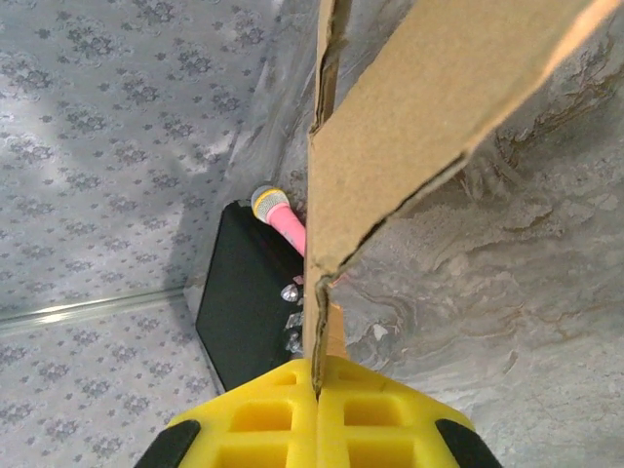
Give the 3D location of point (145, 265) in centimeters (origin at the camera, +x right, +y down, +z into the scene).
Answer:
(-37.7, 7.0, 85.3)

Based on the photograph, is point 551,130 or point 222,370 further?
point 222,370

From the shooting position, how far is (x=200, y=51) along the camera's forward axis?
52.7cm

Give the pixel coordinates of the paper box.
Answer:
[390, 128]

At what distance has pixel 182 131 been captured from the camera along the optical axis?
0.618 meters

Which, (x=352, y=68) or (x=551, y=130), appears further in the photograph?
(x=352, y=68)

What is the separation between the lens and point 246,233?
0.534m

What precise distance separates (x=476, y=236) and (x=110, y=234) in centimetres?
66.3

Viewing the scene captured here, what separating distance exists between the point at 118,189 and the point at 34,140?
0.150 meters

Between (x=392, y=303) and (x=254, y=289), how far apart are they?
7.73 inches

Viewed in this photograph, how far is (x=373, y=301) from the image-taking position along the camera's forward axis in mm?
440

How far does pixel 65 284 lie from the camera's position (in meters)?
0.780

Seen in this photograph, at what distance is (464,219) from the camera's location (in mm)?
341

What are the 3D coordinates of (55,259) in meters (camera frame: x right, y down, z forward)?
(-0.488, 0.048, 0.713)

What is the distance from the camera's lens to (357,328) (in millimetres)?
467

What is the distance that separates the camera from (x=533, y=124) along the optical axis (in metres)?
0.289

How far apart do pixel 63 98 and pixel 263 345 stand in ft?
1.378

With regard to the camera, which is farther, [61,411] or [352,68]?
[61,411]
